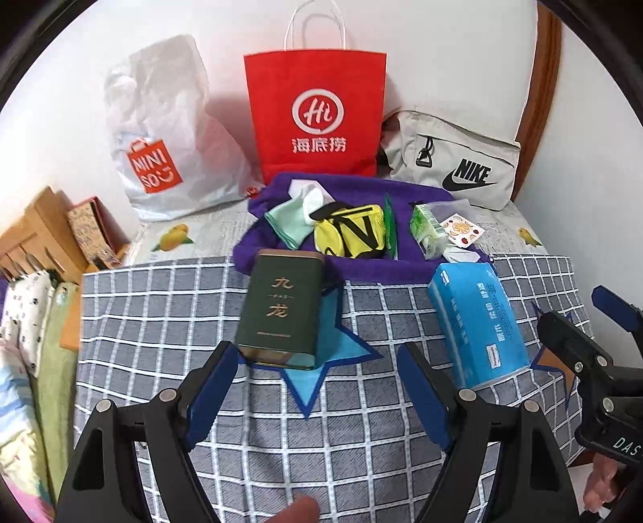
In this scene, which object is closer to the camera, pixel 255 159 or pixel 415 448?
pixel 415 448

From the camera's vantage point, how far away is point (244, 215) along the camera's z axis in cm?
41.7

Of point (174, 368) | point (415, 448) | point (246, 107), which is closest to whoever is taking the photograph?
point (415, 448)

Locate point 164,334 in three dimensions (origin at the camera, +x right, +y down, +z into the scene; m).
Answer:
(-0.204, 0.073, 0.279)

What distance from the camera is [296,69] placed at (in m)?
0.282

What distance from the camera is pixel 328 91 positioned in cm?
31.5

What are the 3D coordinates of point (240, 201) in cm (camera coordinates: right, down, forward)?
(-14.8, -14.9, 44.2)

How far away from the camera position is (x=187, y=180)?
0.339m

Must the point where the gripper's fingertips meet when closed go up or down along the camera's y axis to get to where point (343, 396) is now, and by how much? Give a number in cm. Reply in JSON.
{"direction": "down", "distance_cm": 9.0}

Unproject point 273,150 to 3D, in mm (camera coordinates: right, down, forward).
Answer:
(-82, -237, 406)

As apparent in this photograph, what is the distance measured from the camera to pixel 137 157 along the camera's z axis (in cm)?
27.8

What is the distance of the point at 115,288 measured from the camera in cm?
30.6

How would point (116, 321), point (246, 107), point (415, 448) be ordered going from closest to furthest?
point (415, 448) → point (116, 321) → point (246, 107)

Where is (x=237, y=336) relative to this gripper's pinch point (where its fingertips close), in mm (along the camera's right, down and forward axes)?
(-77, 19, 93)

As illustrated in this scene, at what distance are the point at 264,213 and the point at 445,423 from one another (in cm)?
32.7

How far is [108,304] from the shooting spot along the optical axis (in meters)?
0.297

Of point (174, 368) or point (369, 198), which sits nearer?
point (174, 368)

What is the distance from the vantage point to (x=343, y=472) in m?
0.192

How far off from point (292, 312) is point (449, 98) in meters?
0.601

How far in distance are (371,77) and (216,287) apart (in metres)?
0.406

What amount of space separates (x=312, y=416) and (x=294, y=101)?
17.56 inches

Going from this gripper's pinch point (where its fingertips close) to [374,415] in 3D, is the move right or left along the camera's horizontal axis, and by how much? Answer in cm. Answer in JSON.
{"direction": "right", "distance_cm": 6.0}

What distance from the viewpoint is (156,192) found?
1.117ft

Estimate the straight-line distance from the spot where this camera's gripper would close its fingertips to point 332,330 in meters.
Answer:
0.163

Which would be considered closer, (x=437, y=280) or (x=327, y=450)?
(x=327, y=450)

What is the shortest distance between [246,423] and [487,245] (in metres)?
0.479

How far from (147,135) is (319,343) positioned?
15.09 inches
